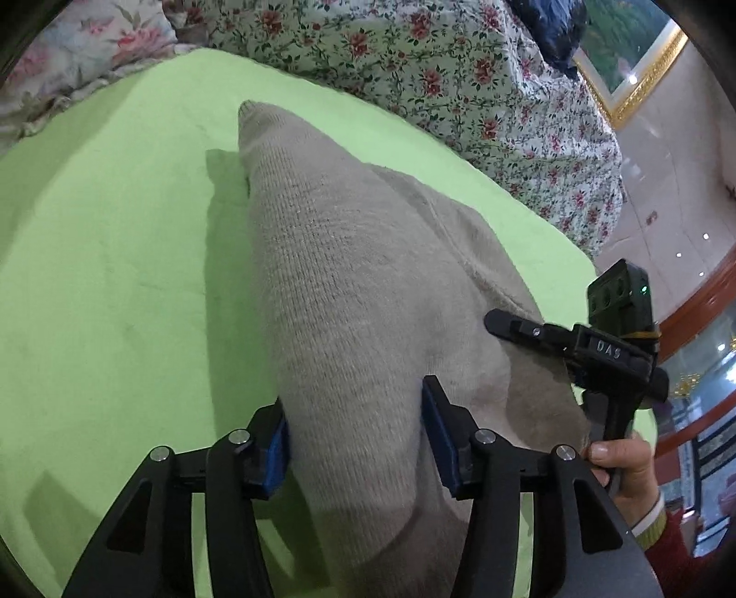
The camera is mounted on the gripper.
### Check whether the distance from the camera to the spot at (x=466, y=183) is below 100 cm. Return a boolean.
true

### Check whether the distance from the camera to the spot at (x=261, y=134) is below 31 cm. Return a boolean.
true

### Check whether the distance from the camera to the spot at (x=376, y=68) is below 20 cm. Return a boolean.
false

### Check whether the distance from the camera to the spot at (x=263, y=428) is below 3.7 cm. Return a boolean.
false

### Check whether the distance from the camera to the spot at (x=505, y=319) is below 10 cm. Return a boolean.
false

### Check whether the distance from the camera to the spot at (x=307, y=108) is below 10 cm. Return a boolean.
false

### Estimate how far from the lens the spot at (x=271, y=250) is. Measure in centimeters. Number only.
10.7

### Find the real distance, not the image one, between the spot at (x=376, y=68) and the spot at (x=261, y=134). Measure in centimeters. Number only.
33.2

